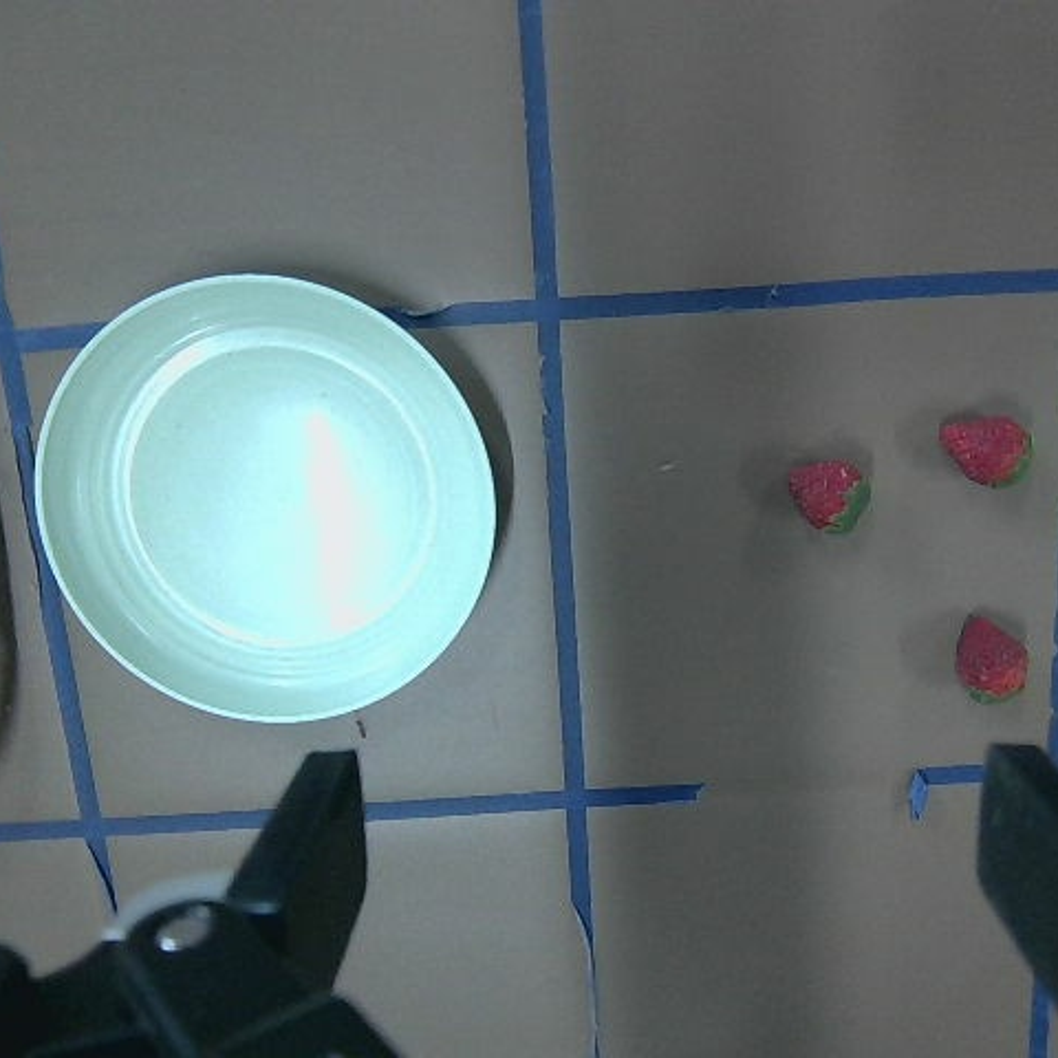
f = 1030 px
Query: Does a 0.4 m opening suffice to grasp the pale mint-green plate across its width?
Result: Yep
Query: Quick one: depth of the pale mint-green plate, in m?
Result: Roughly 0.465 m from the viewpoint.
